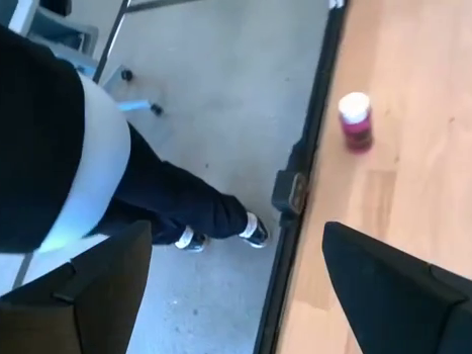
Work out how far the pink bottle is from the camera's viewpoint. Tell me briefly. 34.5 centimeters or so.
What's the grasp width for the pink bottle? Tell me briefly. roughly 3.1 centimeters
